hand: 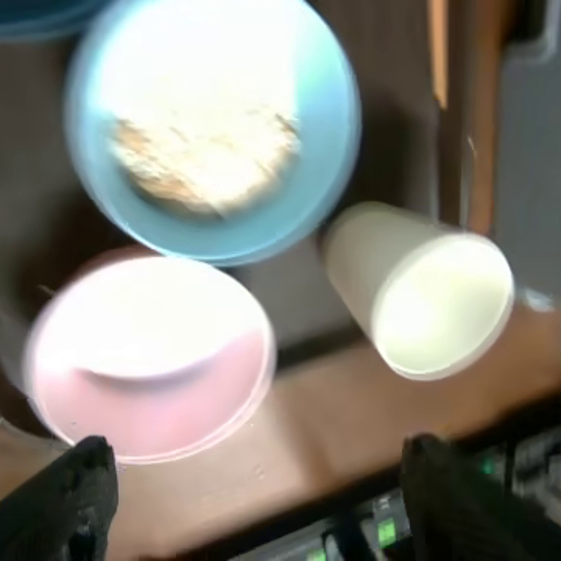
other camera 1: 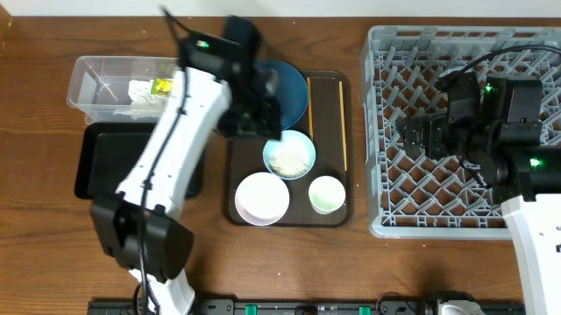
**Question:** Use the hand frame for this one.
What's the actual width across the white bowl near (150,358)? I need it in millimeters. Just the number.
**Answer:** 120

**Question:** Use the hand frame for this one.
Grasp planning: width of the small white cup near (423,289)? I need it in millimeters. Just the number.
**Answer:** 70

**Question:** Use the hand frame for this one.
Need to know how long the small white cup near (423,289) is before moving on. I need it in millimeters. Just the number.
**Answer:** 103

